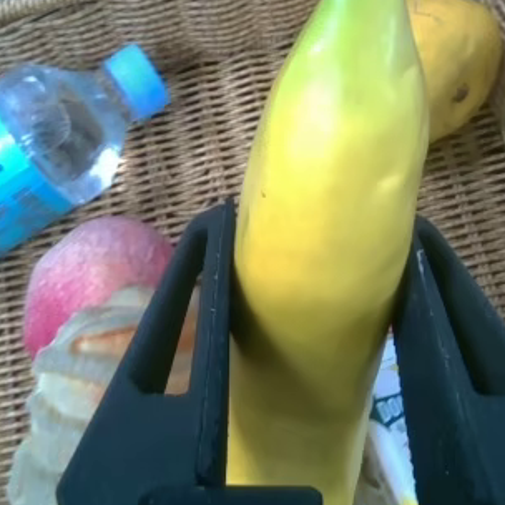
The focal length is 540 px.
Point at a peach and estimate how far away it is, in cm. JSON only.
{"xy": [97, 278], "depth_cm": 19.7}
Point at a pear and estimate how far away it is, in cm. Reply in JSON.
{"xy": [457, 49], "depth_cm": 22.3}
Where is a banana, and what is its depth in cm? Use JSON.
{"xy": [329, 195], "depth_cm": 9.3}
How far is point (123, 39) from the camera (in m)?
0.275
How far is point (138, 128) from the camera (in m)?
0.294
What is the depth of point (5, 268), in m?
0.276
